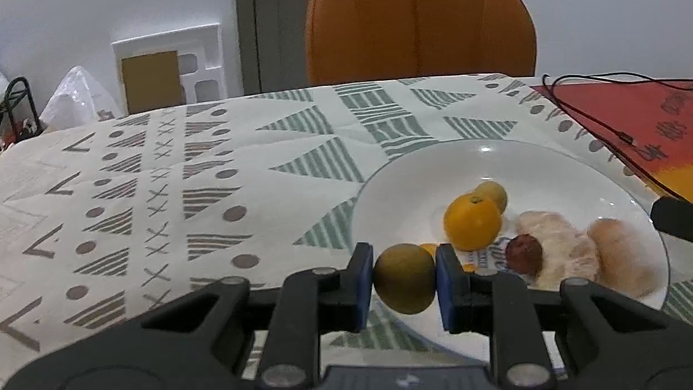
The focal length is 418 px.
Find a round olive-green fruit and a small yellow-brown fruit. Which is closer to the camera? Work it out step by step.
Round olive-green fruit: at (404, 279), depth ≈ 12.8 cm
Small yellow-brown fruit: at (493, 194), depth ≈ 29.0 cm
Depths: 12.8 < 29.0
Closer: round olive-green fruit
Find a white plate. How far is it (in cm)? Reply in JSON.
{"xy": [411, 195], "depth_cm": 29.3}
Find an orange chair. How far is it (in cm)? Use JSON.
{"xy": [420, 16], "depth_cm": 78.3}
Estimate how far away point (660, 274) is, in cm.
21.7
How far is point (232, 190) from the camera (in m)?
0.31
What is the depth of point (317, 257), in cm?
26.6
